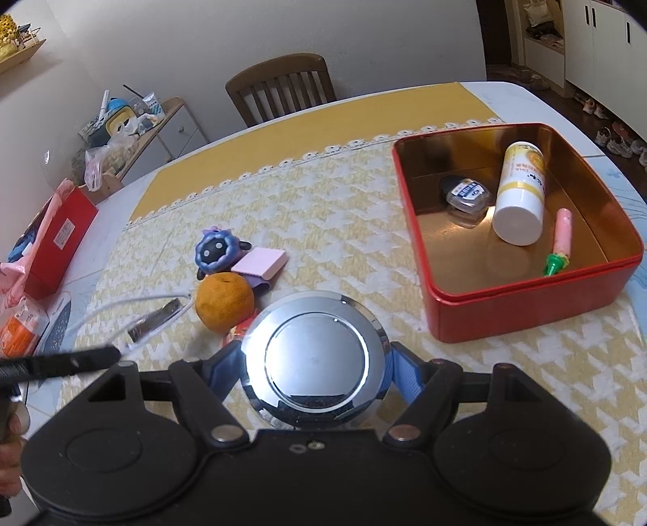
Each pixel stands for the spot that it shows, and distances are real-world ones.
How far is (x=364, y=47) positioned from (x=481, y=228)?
3.435ft

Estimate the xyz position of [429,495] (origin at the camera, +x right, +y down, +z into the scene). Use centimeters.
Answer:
(1.9, 3.7, 3.9)

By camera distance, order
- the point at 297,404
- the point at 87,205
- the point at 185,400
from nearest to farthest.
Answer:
1. the point at 185,400
2. the point at 297,404
3. the point at 87,205

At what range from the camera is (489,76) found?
1.83 metres

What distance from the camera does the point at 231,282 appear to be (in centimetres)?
24.7

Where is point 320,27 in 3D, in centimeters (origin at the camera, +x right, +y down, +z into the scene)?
(1.0, -91.1, 82.5)

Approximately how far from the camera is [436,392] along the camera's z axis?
7.2 centimetres

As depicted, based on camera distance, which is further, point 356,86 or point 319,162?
point 356,86

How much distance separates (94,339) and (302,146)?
425 millimetres

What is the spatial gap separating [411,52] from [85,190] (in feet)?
4.02

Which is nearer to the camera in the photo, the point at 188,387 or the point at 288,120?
the point at 188,387

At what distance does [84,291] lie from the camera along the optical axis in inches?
17.20

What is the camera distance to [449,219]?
25.8 centimetres

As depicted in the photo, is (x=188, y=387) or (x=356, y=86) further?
(x=356, y=86)

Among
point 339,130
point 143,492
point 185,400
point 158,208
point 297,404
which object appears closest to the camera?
point 143,492

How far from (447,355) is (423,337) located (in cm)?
2.3

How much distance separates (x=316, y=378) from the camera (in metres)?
0.11

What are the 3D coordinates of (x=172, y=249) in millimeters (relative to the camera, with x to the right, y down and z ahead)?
(-202, -37, 385)

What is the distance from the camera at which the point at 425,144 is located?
0.26 metres

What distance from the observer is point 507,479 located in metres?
0.04

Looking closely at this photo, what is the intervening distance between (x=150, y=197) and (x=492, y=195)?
23.23 inches

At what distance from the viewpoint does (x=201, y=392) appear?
0.235 feet

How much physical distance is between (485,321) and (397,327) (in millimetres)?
69
